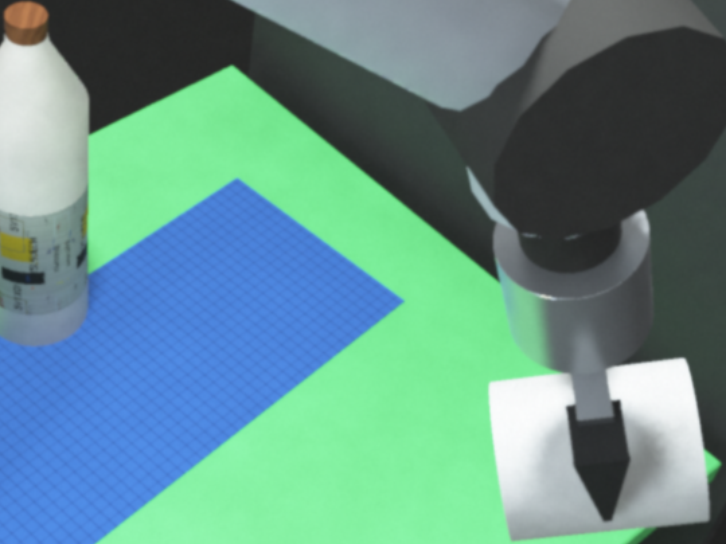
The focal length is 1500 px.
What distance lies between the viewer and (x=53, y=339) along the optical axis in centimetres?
123.5

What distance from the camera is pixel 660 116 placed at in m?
0.531

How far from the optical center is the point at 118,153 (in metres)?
1.408

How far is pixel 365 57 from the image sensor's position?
1.597 feet

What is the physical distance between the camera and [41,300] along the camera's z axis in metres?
1.194

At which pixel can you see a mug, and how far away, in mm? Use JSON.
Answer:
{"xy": [546, 454], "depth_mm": 773}

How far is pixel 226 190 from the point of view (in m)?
1.393

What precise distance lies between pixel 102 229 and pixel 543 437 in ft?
2.178

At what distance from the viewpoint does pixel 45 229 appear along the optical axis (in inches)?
44.76

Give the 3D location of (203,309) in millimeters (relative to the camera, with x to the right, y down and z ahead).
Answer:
(-138, 33, 1289)

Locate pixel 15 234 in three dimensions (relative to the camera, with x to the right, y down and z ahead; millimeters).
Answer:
(-267, -29, 1138)

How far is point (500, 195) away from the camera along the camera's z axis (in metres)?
0.527

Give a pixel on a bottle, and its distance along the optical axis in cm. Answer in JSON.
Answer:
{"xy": [31, 184], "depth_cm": 109.9}
